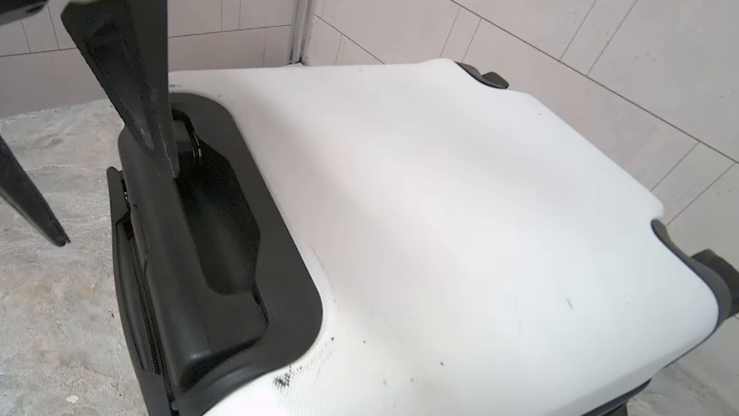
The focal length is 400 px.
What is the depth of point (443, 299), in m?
0.192
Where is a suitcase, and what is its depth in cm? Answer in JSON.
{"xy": [411, 290], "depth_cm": 19.2}
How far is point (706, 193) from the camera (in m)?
0.446
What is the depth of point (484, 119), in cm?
31.6
